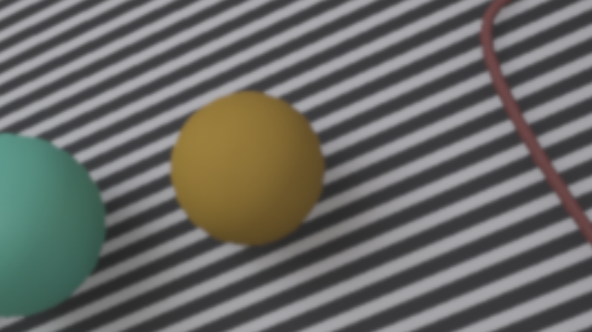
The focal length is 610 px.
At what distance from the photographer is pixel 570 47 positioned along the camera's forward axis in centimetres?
25.2

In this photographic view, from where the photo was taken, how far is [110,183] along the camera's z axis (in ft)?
0.859

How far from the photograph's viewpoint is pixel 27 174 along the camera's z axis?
7.94 inches

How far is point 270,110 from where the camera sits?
0.681ft

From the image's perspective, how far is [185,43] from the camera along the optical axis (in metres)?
0.275

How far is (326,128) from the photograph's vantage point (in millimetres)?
256

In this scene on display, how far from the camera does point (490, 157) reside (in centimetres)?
24.4
